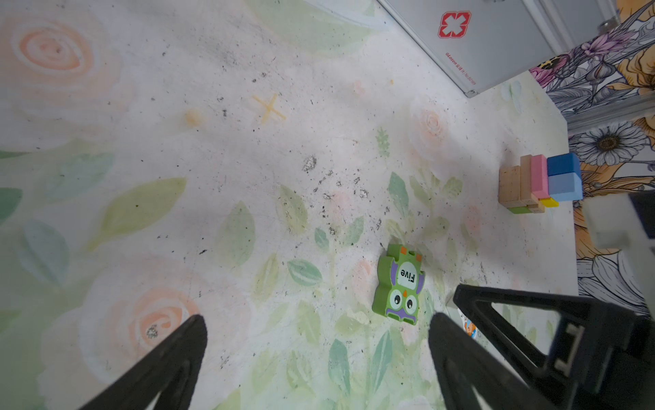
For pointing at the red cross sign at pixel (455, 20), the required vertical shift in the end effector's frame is up.
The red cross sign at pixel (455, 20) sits 0.376 meters from the gripper's fingertips.
